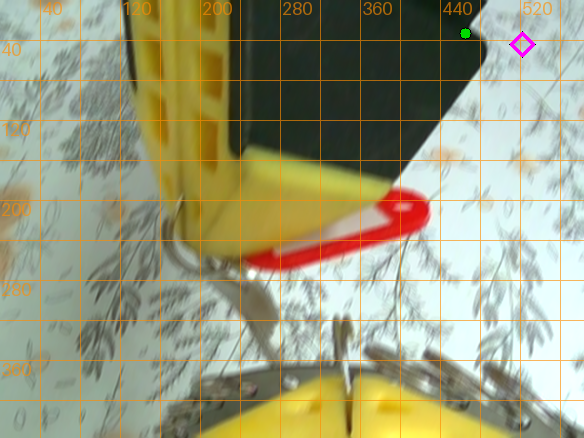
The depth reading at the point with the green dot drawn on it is 4 inches.
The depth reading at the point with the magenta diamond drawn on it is 15 inches.
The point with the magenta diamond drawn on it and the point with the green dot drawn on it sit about 13 inches from each other.
